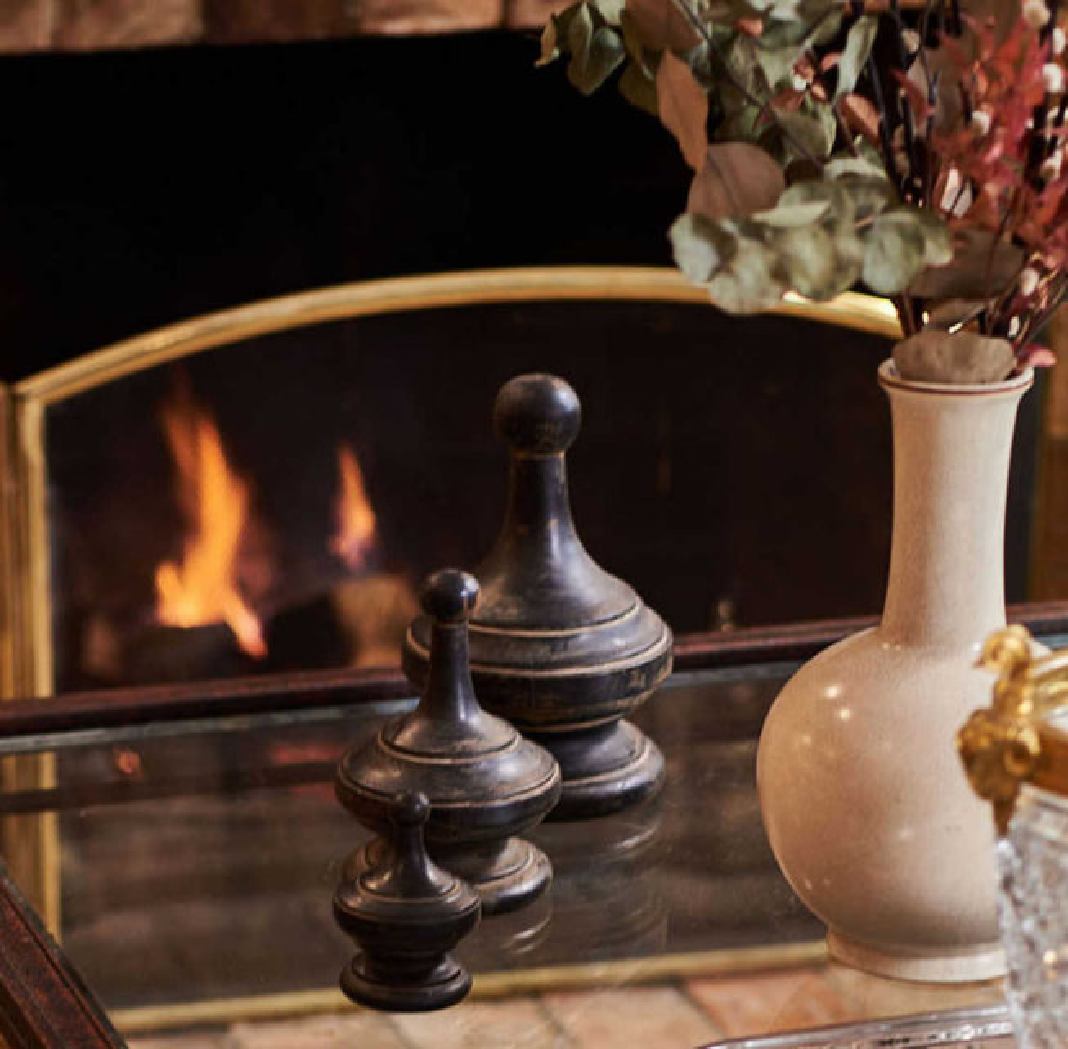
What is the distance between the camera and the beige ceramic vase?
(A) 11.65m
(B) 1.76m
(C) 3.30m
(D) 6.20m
B
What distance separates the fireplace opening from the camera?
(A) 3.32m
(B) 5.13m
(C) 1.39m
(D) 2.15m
A
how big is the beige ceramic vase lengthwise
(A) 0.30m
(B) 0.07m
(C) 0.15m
A
